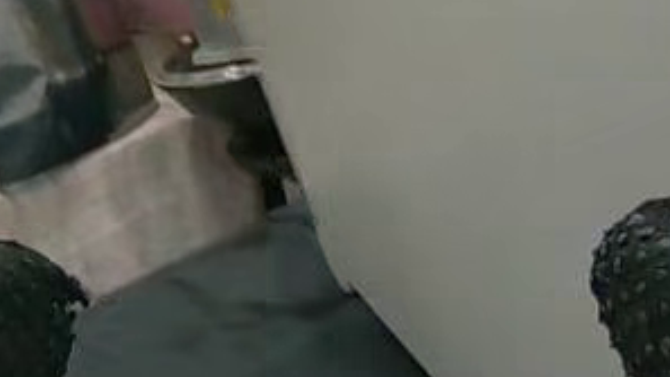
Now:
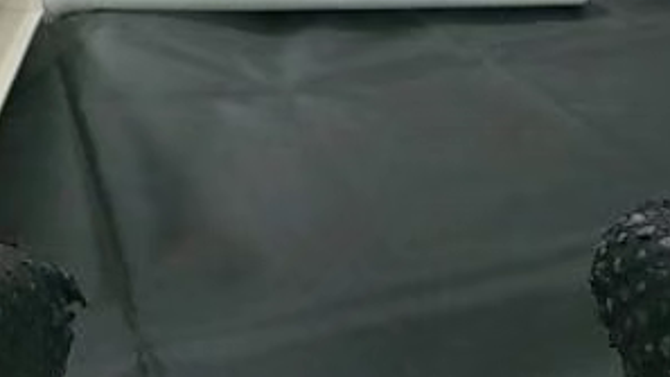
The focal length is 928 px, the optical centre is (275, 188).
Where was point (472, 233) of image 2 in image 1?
out of view
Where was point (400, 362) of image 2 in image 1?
out of view
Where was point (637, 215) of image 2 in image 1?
on the gripper
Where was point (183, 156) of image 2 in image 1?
out of view
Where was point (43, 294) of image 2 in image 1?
on the gripper
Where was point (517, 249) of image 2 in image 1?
out of view
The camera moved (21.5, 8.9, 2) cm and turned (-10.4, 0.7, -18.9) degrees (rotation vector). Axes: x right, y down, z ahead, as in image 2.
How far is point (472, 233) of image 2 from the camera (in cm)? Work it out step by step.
In image 1: out of view, so can't triangulate
Depth ≈ 38.5 cm
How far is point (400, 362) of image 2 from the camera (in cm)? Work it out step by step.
In image 1: out of view, so can't triangulate
Depth ≈ 31.0 cm
